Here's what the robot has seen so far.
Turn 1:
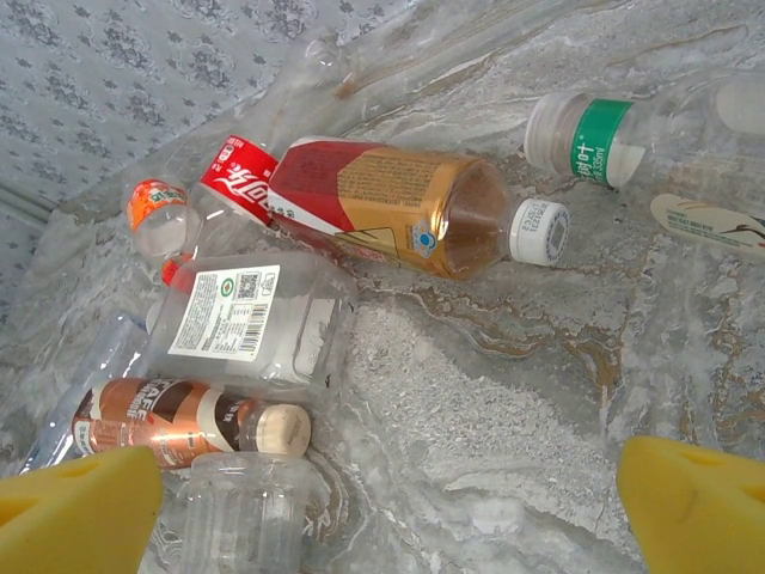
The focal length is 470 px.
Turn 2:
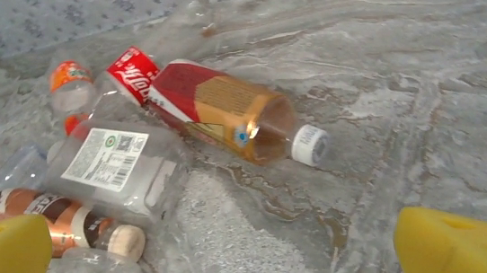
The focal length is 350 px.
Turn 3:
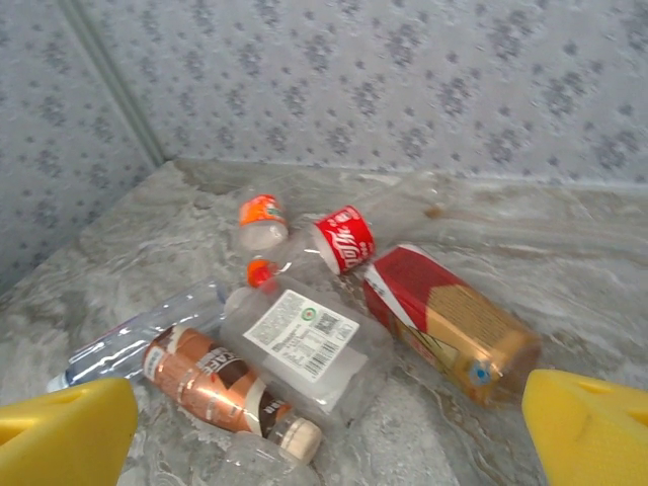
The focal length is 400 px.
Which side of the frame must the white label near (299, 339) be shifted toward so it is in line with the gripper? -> Right
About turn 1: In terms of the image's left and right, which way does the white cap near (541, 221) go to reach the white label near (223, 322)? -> Left
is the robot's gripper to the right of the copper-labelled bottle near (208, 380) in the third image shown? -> Yes
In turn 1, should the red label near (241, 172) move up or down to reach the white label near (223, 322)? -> Down
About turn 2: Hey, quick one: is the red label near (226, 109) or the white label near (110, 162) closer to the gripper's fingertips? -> The red label
